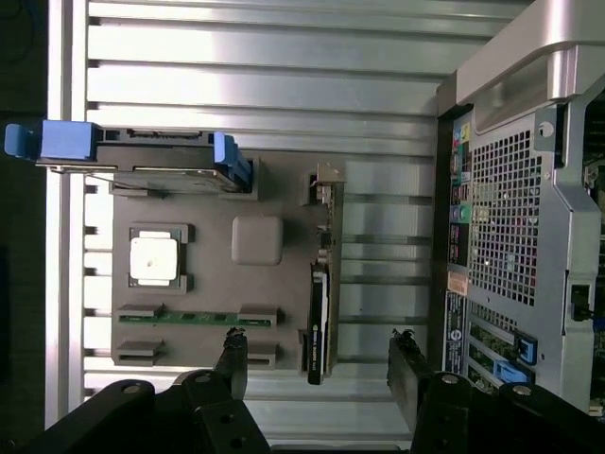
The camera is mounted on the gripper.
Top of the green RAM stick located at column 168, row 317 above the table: 3.3 centimeters.
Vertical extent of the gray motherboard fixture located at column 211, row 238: 16.2 centimeters.
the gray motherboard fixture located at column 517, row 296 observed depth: 24.0 centimeters.
